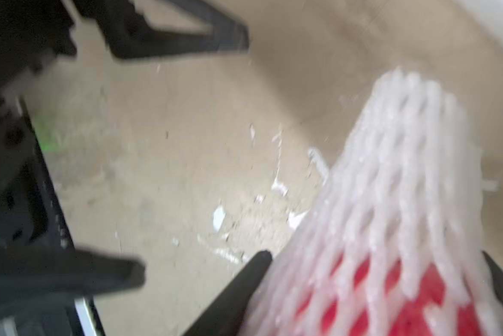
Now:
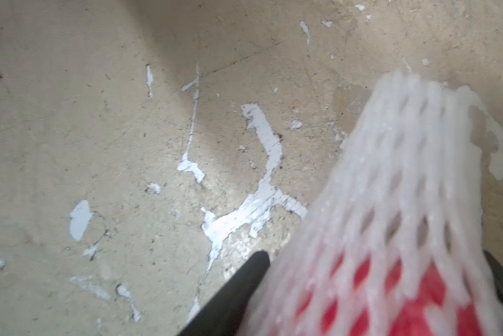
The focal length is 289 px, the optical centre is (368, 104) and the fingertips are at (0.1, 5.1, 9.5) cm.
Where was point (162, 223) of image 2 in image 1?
[264, 219]
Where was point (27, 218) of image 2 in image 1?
[189, 217]
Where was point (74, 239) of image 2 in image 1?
[216, 229]
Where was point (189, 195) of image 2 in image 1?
[279, 203]
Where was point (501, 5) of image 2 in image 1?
[461, 82]
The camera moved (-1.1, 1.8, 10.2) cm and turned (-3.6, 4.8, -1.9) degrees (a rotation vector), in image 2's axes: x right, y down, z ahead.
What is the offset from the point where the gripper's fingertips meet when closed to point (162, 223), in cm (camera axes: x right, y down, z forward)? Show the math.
In image 1: (264, 219)
Lens distortion: small
With the camera's turn undone = (264, 219) rotated by (3.6, -4.8, 1.9) degrees = (235, 198)
Shift in x = 235 - 162 = 73 px
Pixels from centre = 235 - 368 = -133 px
Depth = (focal length * move right - pixels from centre * move ahead) / shift = (289 * (-1.1) - (-133) * 10.2) / 73 = (-317.9 - (-1356.6)) / 73 = 1038.7 / 73 = 14.2 cm
Right of the camera ≈ -10.2 cm
Down from the camera ≈ 5.5 cm
From the fingertips = (right, down, depth) - fingertips = (-10.2, 5.5, 14.2) - (0.1, 5.1, 9.5) = (-10.3, 0.4, 4.7) cm
Would closing now pinch that exact spot? no
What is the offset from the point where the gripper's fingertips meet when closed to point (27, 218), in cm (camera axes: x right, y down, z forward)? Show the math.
In image 1: (189, 217)
Lens distortion: small
With the camera's turn undone = (189, 217) rotated by (3.6, -4.8, 1.9) degrees = (155, 196)
Shift in x = 155 - 27 = 128 px
Pixels from centre = 155 - 368 = -213 px
Depth = (focal length * move right - pixels from centre * move ahead) / shift = (289 * (-1.1) - (-213) * 10.2) / 128 = (-317.9 - (-2172.6)) / 128 = 1854.7 / 128 = 14.5 cm
Right of the camera ≈ -17.2 cm
Down from the camera ≈ 5.3 cm
From the fingertips = (right, down, depth) - fingertips = (-17.2, 5.3, 14.5) - (0.1, 5.1, 9.5) = (-17.3, 0.2, 5.0) cm
Would closing now pinch that exact spot? no
